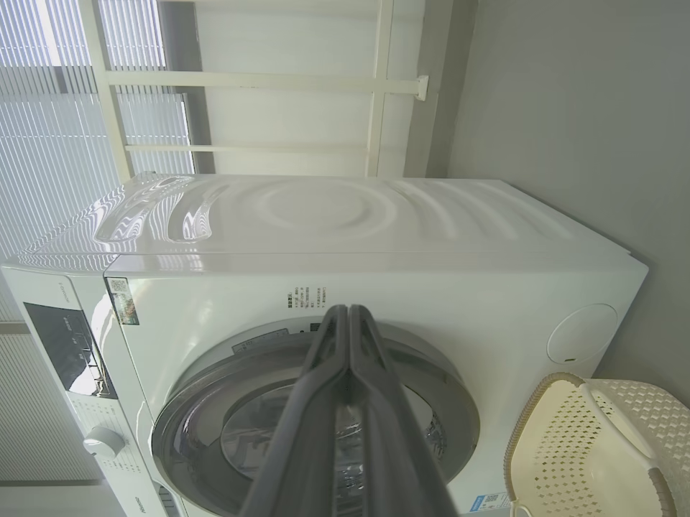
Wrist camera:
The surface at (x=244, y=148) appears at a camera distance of 1.384 meters.
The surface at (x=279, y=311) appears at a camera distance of 0.434 meters.
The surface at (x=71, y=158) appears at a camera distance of 1.342 meters.
